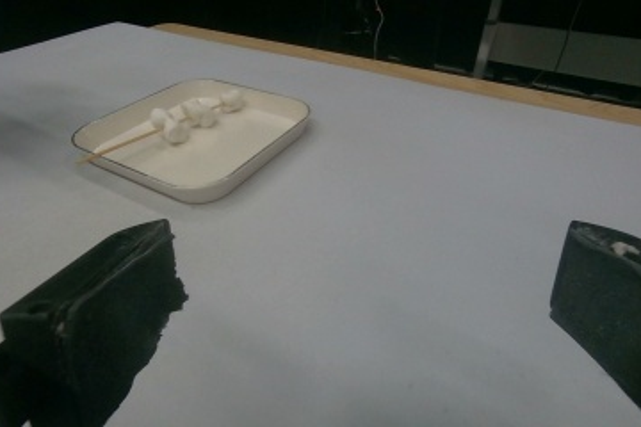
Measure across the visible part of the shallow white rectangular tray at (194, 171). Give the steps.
Actual size: about 15.6 cm
Opposite edges: (122, 174), (292, 99)
Apparent size = sqrt((292 - 122)^2 + (174 - 99)^2) = 186 px
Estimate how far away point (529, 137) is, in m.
0.327
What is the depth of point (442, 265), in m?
0.218
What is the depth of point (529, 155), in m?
0.306
